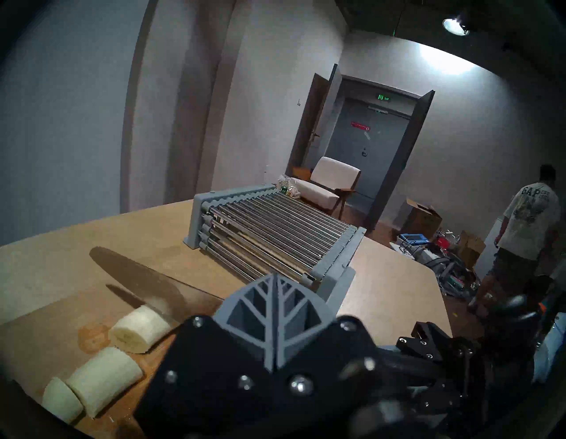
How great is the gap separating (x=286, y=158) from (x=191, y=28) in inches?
90.16

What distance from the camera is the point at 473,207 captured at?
2918 mm

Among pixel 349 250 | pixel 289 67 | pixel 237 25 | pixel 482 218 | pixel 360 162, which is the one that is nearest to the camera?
pixel 349 250

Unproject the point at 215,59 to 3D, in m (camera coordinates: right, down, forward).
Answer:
(-0.493, -1.262, 1.563)

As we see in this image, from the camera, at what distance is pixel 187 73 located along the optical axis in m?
1.432

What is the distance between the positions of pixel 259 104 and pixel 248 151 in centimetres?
45.9

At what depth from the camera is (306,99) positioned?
3171mm

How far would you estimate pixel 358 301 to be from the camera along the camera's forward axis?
0.347 m

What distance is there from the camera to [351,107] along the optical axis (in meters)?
5.392

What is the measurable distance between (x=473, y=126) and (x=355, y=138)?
302.4 cm

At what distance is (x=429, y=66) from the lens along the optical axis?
283.3 centimetres

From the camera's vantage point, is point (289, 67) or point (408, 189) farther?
point (408, 189)

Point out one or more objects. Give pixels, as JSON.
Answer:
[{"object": "person", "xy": [526, 221]}]

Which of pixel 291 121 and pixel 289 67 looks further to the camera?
pixel 291 121

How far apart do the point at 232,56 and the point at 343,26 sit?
294.1 cm

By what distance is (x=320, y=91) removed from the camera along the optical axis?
3.431 metres

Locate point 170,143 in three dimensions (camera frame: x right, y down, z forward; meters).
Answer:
(-0.825, -0.572, 1.580)

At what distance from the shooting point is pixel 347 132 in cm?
556.6
